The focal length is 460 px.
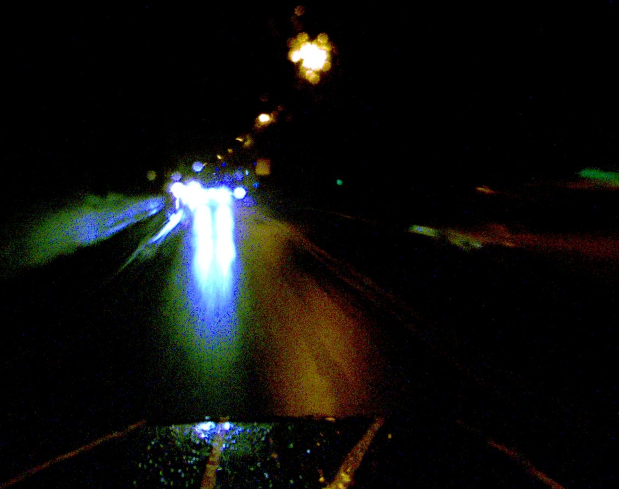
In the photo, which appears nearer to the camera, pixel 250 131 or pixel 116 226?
pixel 116 226

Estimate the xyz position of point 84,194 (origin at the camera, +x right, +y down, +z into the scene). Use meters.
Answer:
(-5.27, -1.09, 9.76)

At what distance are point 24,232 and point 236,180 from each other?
51481mm

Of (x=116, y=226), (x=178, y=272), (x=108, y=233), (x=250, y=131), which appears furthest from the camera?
(x=250, y=131)

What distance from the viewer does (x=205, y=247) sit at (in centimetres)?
1167

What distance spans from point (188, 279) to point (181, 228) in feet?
29.9

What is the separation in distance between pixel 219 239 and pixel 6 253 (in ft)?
24.0

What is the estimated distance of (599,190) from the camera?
986 cm

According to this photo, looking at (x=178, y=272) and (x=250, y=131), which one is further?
(x=250, y=131)

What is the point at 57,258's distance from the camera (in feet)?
25.3

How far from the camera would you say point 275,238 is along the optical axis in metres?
13.6

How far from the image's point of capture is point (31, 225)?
6.86 meters

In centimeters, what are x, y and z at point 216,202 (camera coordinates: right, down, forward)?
(-695, -291, 3193)

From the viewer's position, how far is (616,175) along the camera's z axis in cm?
957

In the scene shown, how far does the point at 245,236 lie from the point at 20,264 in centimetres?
795

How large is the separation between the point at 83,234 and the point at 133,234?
3.73 meters

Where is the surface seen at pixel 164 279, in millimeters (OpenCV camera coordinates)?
(-2632, 637, 7883)

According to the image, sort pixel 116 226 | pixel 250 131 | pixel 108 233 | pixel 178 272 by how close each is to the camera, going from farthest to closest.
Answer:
pixel 250 131 → pixel 116 226 → pixel 108 233 → pixel 178 272

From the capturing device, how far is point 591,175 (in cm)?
1013

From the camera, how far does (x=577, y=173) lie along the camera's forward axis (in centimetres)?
1044

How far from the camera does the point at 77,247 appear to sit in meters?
8.87

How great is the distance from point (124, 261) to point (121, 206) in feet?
18.0
